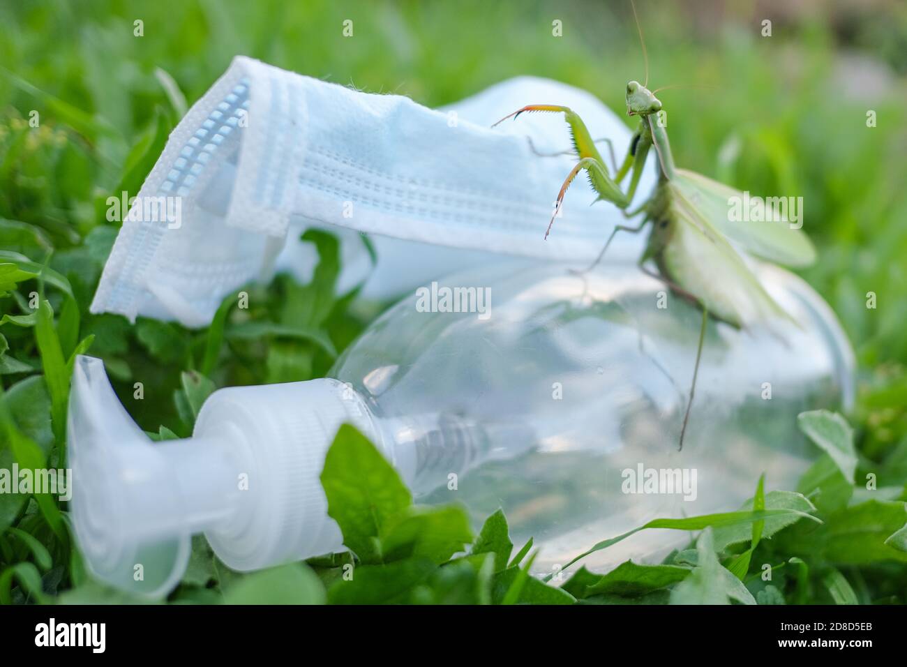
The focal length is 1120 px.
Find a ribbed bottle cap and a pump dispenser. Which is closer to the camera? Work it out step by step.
Ribbed bottle cap: pixel (280, 467), depth ≈ 18.2 cm
Pump dispenser: pixel (471, 426), depth ≈ 21.1 cm
Comparison: 18.2 < 21.1
Closer: ribbed bottle cap
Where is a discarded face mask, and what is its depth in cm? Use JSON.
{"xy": [350, 192], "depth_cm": 21.1}
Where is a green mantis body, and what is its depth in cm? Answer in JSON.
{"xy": [686, 222], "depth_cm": 24.3}
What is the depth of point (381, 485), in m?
0.18
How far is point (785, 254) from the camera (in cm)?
26.7
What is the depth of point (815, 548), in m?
0.23
